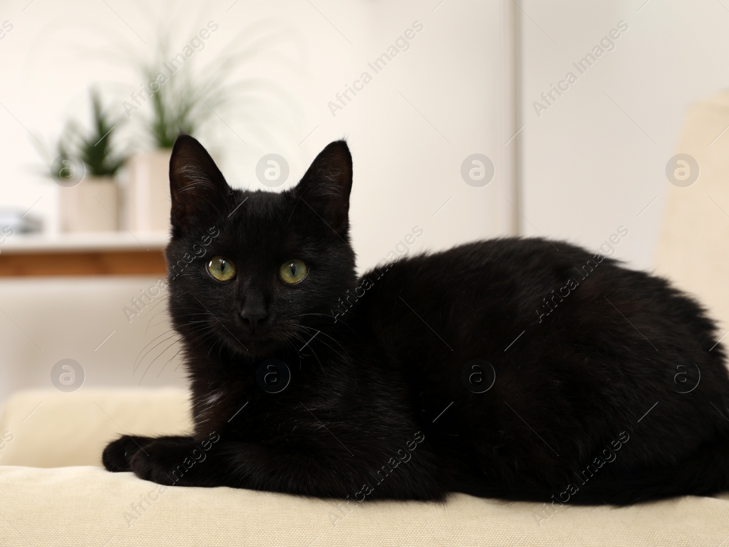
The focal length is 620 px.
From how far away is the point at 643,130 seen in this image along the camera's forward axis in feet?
8.37

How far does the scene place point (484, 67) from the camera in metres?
2.71

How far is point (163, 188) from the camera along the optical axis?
2244 millimetres

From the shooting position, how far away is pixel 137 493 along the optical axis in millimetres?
838

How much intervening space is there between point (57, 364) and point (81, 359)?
11cm

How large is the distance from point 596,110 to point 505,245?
1728 millimetres

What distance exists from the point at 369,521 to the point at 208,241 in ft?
1.67

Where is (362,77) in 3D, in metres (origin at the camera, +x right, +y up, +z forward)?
(-0.01, 0.85, 2.69)

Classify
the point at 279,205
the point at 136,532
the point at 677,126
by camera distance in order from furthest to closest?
the point at 677,126
the point at 279,205
the point at 136,532

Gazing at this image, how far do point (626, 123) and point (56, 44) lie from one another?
8.04ft

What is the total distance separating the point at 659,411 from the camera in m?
0.97

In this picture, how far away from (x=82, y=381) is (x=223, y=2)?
178 cm

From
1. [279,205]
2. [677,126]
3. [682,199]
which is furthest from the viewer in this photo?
[677,126]

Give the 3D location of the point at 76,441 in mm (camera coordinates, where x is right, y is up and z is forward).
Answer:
(-732, -426, 1579)

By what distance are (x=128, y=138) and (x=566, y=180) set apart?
71.6 inches

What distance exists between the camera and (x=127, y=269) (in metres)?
2.26

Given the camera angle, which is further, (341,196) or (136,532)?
(341,196)

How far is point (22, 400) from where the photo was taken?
5.47 ft

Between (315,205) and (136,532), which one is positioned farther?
(315,205)

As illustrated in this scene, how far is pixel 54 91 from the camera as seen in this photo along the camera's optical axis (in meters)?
2.68

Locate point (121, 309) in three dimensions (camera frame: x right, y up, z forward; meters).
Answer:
(-1.09, -0.16, 2.77)

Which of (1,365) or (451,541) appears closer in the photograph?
(451,541)

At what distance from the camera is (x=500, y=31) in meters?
2.67
